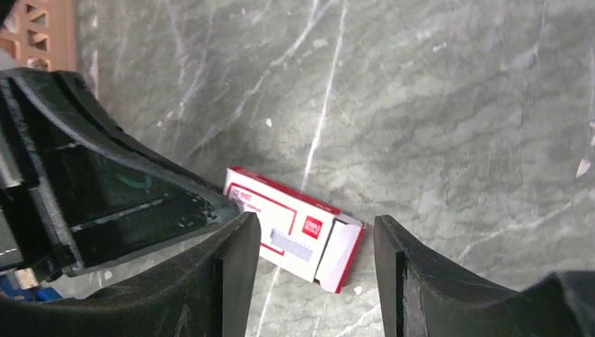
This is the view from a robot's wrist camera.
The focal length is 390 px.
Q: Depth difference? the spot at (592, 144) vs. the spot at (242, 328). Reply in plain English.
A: Along the optical axis, the spot at (592, 144) is offset behind the spot at (242, 328) by 0.030m.
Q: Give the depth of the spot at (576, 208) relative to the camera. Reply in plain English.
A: The distance between the camera and the spot at (576, 208) comes out to 0.152m.
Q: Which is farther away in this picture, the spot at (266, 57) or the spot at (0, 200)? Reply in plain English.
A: Out of the spot at (266, 57) and the spot at (0, 200), the one further from the camera is the spot at (266, 57).
